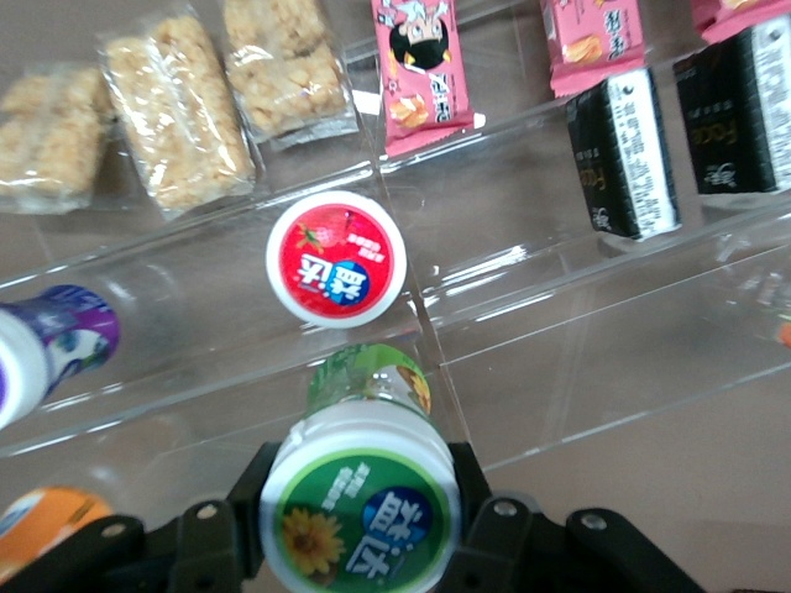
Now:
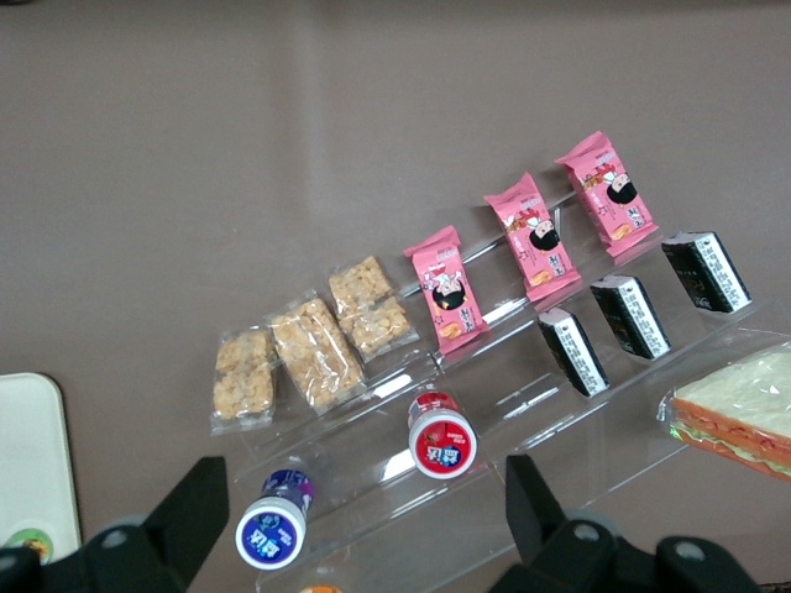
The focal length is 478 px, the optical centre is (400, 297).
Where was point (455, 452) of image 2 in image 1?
[358, 278]
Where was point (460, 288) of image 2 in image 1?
[441, 35]
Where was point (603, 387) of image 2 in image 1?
[669, 226]
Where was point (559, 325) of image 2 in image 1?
[618, 82]
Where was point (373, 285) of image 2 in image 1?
[296, 20]
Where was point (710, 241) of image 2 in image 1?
out of view
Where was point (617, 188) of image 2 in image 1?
out of view
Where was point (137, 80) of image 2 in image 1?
out of view
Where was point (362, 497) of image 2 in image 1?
[231, 374]
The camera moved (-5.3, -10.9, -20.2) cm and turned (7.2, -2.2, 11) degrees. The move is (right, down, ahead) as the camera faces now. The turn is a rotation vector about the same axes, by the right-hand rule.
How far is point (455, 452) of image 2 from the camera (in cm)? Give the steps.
Same point in image 1: (358, 278)
Lens distortion: small
Corrected for the turn = (358, 278) rotated by (-7.2, 2.2, -11) degrees = (379, 344)
Parallax in y = 344 - 452 = -108 px
Pixels from centre = 344 - 297 = 47 px
Depth = (focal length × move down - pixels from centre × move ahead) / parallax = (478 × (-10.9) - 47 × (-20.2)) / (-108) = (-5210.2 - (-949.4)) / (-108) = -4260.8 / (-108) = 39.5 cm
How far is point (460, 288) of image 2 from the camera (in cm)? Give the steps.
Same point in image 1: (441, 35)
Lens distortion: small
Corrected for the turn = (441, 35) rotated by (-7.2, 2.2, -11) degrees = (414, 103)
Parallax in y = 103 - 288 = -185 px
Pixels from centre = 103 - 297 = -194 px
Depth = (focal length × move down - pixels from centre × move ahead) / parallax = (478 × (-10.9) - (-194) × (-20.2)) / (-185) = (-5210.2 - 3918.8) / (-185) = -9129 / (-185) = 49.3 cm
